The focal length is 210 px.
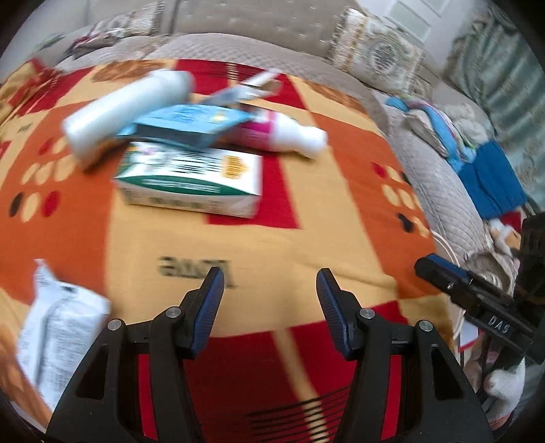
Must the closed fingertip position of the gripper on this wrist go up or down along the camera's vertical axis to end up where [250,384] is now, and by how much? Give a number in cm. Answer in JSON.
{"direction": "down", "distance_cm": 8.2}

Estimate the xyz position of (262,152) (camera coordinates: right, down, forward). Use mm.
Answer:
(-9, -81, 236)

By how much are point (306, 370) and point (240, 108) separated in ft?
0.816

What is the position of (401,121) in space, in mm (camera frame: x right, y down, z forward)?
(771, -594, 947)

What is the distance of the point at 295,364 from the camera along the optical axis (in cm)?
13.4

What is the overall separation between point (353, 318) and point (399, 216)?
23.7 cm

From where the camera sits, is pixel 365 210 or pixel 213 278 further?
pixel 365 210

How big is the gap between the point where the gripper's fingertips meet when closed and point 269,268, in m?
0.039

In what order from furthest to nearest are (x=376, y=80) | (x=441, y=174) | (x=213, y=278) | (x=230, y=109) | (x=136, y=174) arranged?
1. (x=376, y=80)
2. (x=441, y=174)
3. (x=230, y=109)
4. (x=136, y=174)
5. (x=213, y=278)

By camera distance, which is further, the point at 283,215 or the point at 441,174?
the point at 441,174

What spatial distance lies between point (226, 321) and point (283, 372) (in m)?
0.059

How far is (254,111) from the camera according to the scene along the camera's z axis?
0.652 feet

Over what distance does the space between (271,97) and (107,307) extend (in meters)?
0.369

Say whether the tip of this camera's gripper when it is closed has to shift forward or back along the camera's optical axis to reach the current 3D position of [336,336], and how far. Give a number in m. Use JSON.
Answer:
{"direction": "back", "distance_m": 0.054}

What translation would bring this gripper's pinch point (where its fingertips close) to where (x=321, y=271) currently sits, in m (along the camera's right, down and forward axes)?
(0.029, -0.008, -0.018)

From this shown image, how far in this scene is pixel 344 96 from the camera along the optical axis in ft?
1.444

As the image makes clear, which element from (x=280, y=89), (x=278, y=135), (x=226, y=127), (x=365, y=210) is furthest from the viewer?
(x=280, y=89)

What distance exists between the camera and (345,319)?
7.6cm

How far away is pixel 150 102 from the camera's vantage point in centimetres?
17.5

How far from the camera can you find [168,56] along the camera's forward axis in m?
0.662

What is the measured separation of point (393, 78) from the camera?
3.366 ft

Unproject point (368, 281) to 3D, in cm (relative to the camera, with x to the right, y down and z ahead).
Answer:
(9.9, 5.8, 18.7)

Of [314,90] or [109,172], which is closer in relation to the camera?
[109,172]

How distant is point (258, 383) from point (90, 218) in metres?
0.199

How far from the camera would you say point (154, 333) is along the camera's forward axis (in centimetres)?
6.2

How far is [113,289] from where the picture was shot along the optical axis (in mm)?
123

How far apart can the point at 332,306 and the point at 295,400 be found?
0.102 m
